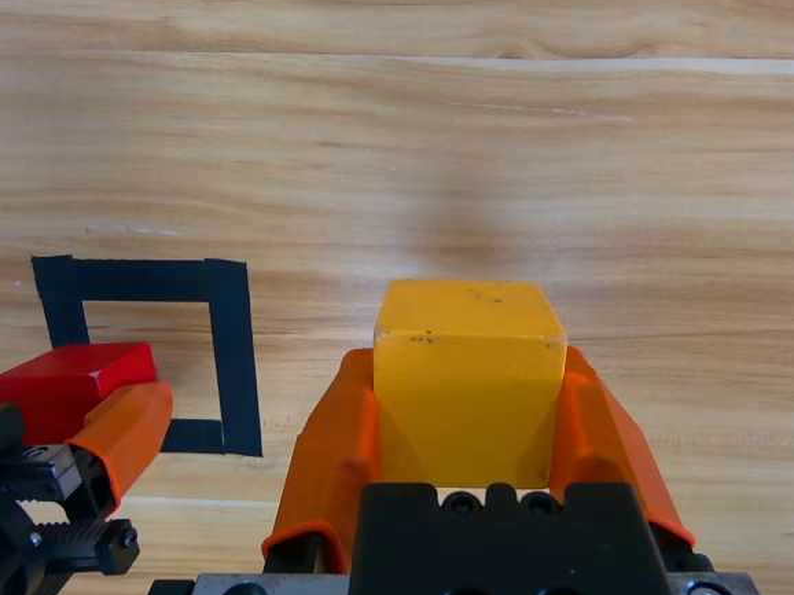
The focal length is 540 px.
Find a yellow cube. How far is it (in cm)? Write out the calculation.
Location: (469, 366)
Endpoints: (374, 381), (560, 386)
Size in pixels = sqrt((560 - 374)^2 + (386 - 381)^2) = 186 px
Physical size ≈ 4.0 cm
Depth = focal length * physical size / size in pixels = 540 * 4.0 / 186 = 11.6 cm
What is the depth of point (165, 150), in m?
0.233
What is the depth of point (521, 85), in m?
0.221
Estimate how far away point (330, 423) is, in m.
0.109
